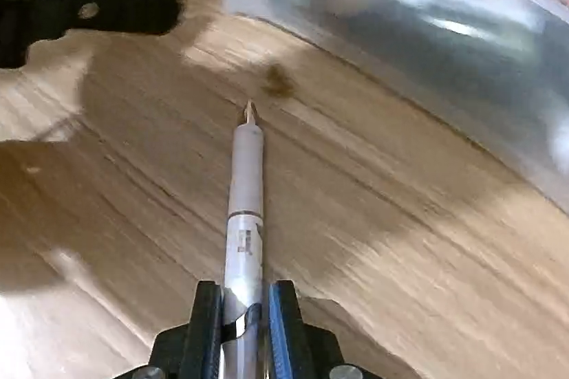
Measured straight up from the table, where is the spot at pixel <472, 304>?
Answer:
0.0 cm
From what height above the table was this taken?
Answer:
12.8 cm
